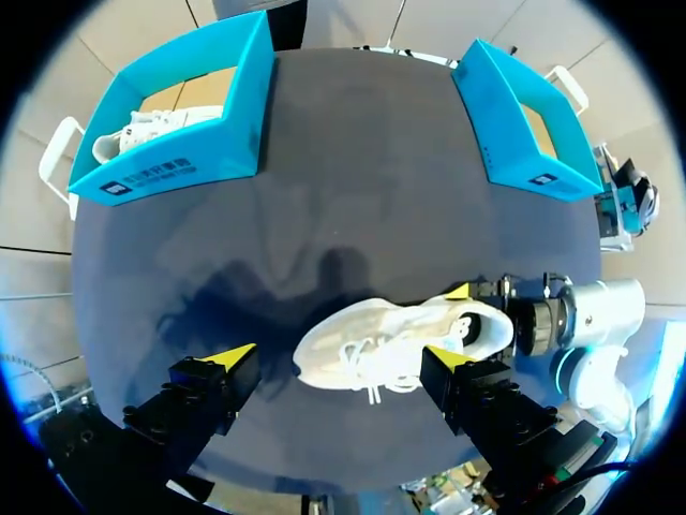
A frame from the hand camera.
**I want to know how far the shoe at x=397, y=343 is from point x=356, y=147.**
about 287 millimetres

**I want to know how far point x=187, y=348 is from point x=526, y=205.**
about 705 millimetres

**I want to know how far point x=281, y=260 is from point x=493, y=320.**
about 305 millimetres

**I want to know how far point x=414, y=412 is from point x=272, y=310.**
about 296 millimetres

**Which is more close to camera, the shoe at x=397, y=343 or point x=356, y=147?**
the shoe at x=397, y=343

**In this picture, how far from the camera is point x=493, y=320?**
about 247 millimetres

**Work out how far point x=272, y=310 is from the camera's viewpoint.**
about 306 millimetres

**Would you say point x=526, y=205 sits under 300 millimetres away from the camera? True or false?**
false

